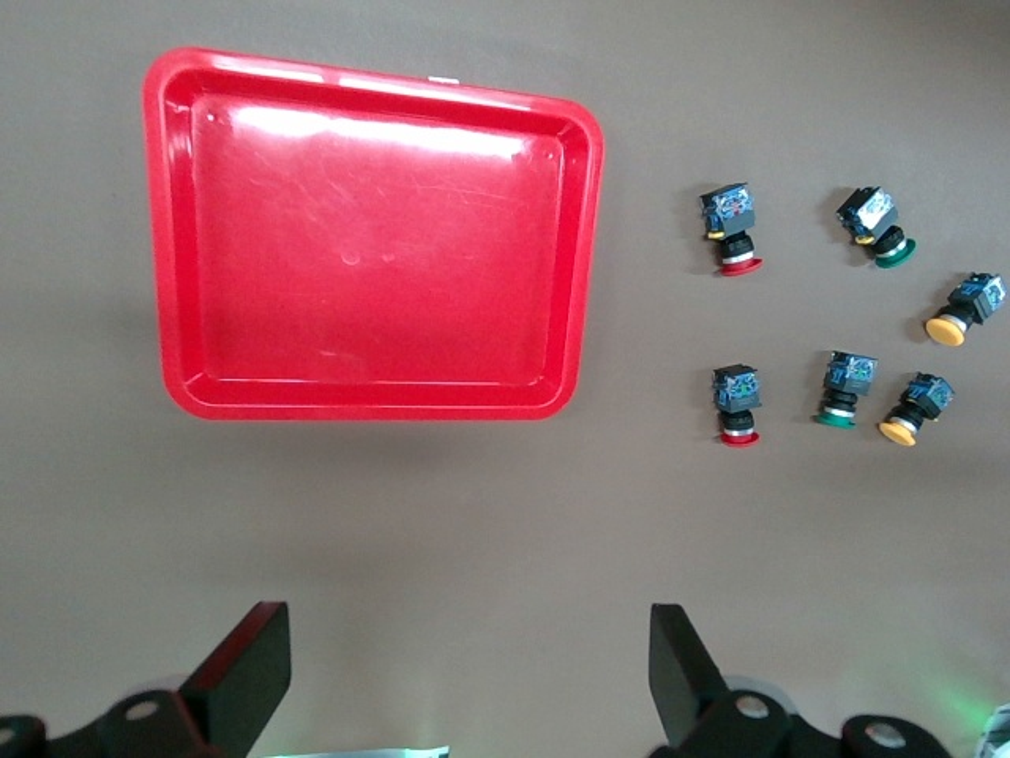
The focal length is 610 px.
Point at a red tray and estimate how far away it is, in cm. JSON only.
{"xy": [373, 240], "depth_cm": 49.3}
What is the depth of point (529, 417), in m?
0.542
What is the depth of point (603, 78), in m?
0.502
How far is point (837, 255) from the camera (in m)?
0.609
